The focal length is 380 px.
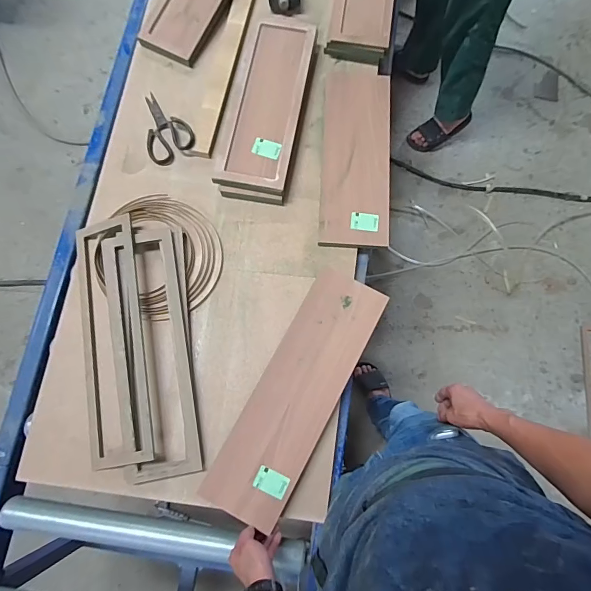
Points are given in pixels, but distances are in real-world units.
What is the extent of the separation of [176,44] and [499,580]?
47.10 inches

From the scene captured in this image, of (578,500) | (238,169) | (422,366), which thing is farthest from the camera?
(422,366)

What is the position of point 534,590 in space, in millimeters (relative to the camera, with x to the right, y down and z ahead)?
(157, 194, 234)

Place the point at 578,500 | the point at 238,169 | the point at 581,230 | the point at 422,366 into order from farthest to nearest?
the point at 581,230 > the point at 422,366 > the point at 238,169 > the point at 578,500

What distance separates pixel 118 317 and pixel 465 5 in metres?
1.38

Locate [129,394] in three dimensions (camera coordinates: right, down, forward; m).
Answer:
(-0.329, 0.200, 0.766)

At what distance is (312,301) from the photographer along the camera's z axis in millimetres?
811

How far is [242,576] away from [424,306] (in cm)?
113.4

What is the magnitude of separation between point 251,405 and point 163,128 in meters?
0.68

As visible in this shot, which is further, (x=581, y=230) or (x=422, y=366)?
(x=581, y=230)

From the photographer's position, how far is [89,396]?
2.570 feet

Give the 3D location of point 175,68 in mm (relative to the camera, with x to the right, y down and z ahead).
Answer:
(-295, -556, 1001)

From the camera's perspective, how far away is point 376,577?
1.024 ft

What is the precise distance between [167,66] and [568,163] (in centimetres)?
165.0

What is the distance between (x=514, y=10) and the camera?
1973mm

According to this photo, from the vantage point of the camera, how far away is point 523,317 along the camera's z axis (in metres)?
1.47

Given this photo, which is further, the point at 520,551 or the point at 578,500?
the point at 578,500

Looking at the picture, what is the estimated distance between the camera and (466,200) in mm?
1587

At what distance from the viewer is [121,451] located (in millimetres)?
751

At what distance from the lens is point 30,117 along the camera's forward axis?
5.781 feet

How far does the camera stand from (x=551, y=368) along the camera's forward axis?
1425 millimetres

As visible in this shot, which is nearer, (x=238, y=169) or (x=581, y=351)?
(x=238, y=169)

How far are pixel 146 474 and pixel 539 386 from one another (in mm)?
1385
